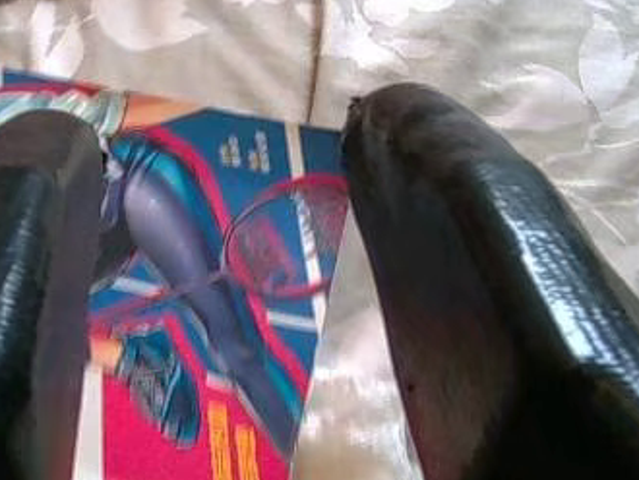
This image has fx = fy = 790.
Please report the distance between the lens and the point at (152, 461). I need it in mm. 233 millimeters
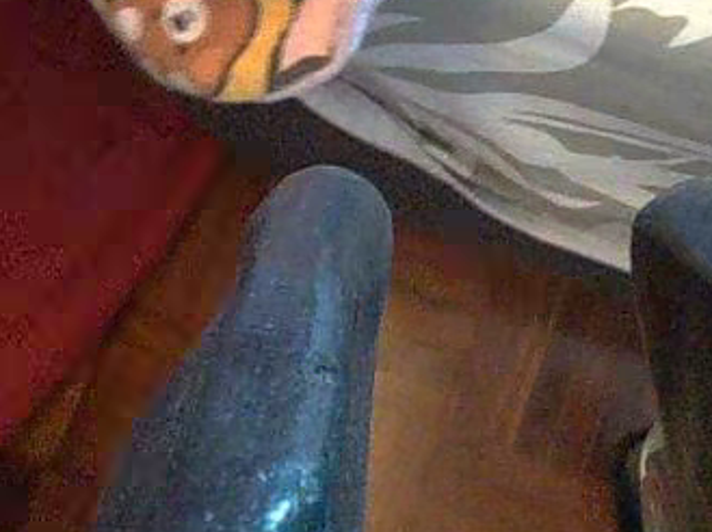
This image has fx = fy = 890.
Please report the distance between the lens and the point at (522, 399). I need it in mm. 608 millimeters
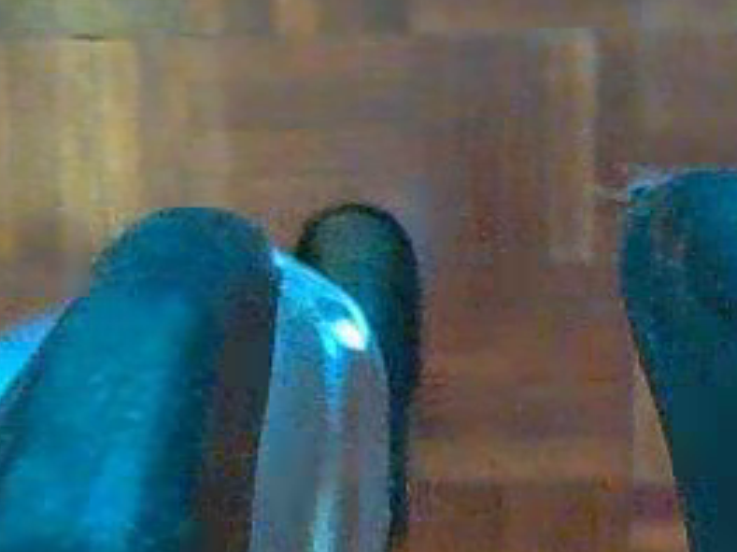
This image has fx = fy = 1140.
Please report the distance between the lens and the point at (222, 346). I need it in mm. 75 millimeters
